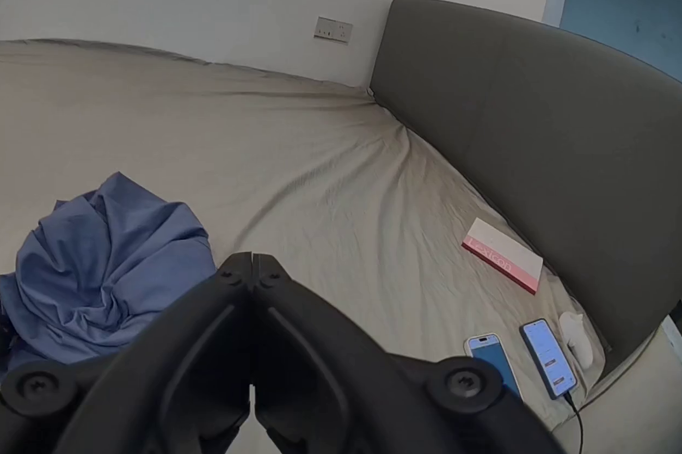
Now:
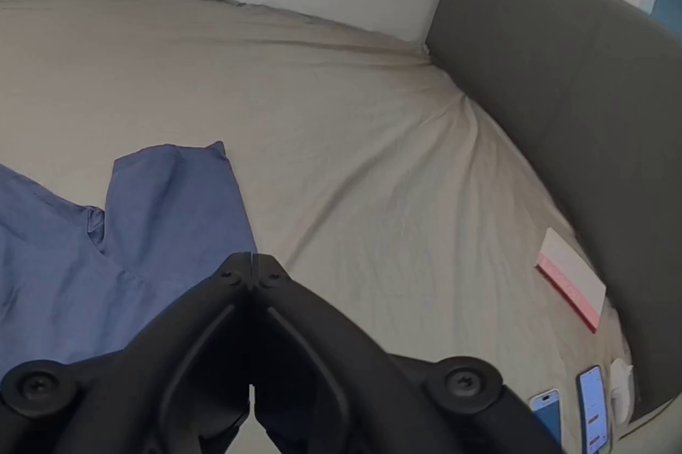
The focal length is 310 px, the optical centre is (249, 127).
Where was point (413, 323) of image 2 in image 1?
[344, 275]
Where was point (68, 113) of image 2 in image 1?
[75, 143]
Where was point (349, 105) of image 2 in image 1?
[293, 137]
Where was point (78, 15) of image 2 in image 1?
[70, 71]
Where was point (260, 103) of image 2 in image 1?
[222, 137]
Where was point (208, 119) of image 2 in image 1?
[182, 148]
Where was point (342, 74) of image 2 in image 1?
[289, 115]
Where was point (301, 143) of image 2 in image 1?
[253, 162]
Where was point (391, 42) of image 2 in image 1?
[338, 88]
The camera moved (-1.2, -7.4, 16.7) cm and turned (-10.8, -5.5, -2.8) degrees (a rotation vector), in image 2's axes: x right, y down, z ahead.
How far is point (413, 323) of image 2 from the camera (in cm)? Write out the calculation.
In image 1: (344, 275)
Lens distortion: too large to triangulate
Depth ≈ 27.6 cm
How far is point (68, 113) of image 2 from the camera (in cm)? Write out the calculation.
In image 1: (75, 143)
Lens distortion: too large to triangulate
Depth ≈ 45.9 cm
